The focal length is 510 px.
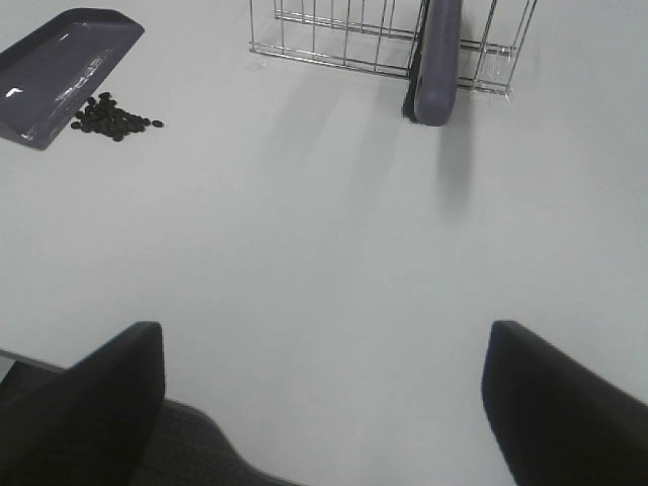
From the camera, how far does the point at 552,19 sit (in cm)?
65.9

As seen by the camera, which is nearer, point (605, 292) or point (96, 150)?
point (605, 292)

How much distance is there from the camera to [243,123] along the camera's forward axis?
51.9cm

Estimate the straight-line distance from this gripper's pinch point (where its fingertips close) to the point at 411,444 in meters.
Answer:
0.246

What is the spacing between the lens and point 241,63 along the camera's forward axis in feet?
1.911

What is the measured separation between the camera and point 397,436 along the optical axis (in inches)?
13.18

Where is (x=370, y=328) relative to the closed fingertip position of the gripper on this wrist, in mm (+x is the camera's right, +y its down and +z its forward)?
(34, 46, 261)

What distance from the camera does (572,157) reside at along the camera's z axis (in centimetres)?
50.2

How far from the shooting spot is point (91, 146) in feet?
1.612

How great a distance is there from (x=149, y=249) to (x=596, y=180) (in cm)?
41.1

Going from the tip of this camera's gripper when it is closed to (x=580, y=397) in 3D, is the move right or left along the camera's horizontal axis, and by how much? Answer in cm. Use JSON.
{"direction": "right", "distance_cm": 4.2}

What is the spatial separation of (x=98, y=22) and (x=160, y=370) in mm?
619

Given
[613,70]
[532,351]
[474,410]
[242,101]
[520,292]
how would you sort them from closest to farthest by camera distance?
[532,351], [474,410], [520,292], [242,101], [613,70]

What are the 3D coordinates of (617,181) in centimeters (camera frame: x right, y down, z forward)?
(27.7, -4.2, 48.3)

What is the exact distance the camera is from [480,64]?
1.897 feet

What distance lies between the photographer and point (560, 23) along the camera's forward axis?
0.653m

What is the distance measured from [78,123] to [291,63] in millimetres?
236

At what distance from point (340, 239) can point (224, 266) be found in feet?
0.327

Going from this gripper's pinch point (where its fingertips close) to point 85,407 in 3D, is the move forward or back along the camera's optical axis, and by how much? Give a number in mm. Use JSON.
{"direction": "back", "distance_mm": 38}

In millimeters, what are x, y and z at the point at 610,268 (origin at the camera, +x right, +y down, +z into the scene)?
(235, 36, 421)

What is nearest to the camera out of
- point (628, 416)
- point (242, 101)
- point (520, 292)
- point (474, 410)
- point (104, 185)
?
point (628, 416)

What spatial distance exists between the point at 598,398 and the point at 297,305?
0.317m

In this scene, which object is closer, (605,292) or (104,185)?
(605,292)

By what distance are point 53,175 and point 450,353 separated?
379 mm

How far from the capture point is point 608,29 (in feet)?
2.122

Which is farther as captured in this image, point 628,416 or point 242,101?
point 242,101

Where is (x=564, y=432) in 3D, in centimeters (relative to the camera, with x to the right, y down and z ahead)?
(4.1, 3.5, 8.8)
